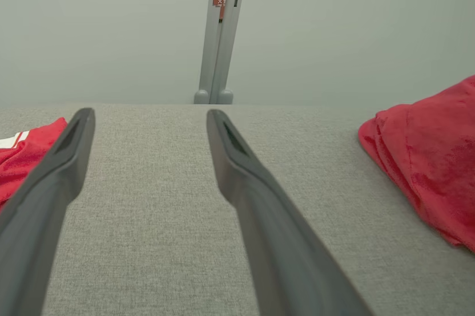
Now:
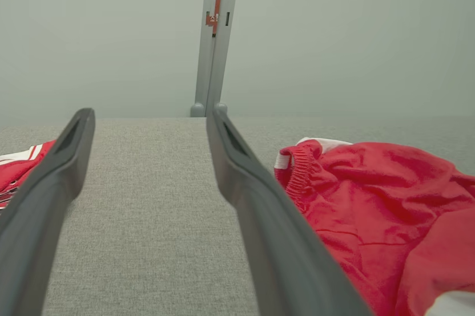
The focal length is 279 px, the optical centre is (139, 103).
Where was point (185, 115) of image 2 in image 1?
[188, 102]
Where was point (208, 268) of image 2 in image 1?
[207, 279]
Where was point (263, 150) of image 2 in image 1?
[272, 142]
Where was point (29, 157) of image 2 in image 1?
[12, 145]
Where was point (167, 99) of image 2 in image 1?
[170, 85]
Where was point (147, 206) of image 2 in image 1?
[140, 203]
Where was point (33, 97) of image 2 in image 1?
[29, 81]
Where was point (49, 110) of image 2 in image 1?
[46, 94]
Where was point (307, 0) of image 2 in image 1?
out of view
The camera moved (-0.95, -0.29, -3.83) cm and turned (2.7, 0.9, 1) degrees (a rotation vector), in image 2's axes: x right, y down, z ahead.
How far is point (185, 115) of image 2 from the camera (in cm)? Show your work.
Same point in image 1: (188, 102)
Lens distortion: small
With the camera's turn undone = (188, 102) rotated by (-2.7, -0.9, -1) degrees = (184, 114)
Parallax in x = 184 − 185 = -1 px, too small to triangulate
Depth by eye ≈ 81.8 cm
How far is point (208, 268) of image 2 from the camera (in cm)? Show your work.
Same point in image 1: (207, 279)
Lens distortion: small
With the camera's turn undone = (207, 279) rotated by (-2.7, -0.9, -1) degrees = (208, 296)
Parallax in y = 296 − 268 = 28 px
Pixels from centre = 296 − 103 = 193 px
Depth = (focal length × move down − pixels from centre × move ahead) / parallax = (279 × (-0.29) − 193 × (-3.83)) / 28 = (-80.91 − (-739.19)) / 28 = 658.28 / 28 = 23.5 cm
